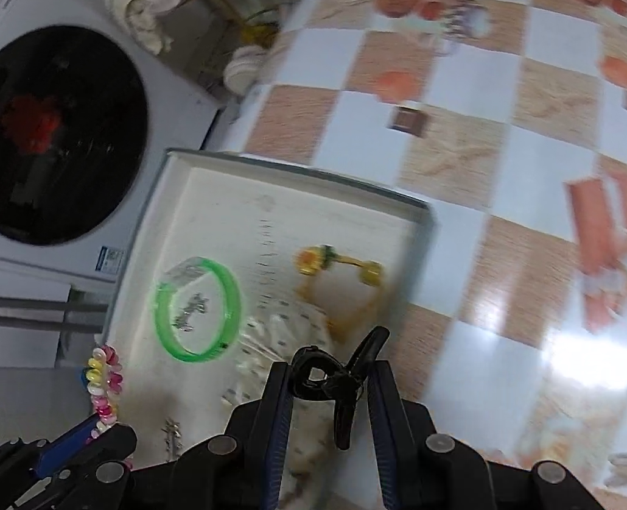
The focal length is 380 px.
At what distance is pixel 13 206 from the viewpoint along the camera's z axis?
0.597m

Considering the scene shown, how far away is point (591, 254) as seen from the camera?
177 millimetres

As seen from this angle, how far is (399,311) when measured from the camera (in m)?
0.214

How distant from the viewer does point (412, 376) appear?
0.679 ft

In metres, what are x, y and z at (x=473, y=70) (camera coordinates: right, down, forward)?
(0.113, -0.135, 0.230)

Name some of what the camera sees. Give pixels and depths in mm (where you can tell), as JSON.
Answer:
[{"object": "white washing machine", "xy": [3, 120]}, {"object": "checkered table", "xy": [551, 157], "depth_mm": 198}]

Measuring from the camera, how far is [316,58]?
0.283 metres

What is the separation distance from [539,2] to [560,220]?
0.654ft

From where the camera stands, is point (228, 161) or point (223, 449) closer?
point (223, 449)

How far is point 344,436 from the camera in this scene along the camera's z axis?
0.127 metres

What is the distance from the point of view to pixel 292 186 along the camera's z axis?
0.256 m

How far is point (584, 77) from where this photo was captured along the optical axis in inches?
7.67

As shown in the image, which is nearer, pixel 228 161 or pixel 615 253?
pixel 615 253

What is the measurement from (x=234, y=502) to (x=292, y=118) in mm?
265

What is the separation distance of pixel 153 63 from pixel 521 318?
962 mm

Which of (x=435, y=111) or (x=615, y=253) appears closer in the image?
(x=615, y=253)

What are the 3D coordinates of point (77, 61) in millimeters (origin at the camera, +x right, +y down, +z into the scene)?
(-513, -427, 614)

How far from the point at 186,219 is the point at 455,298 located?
214 mm
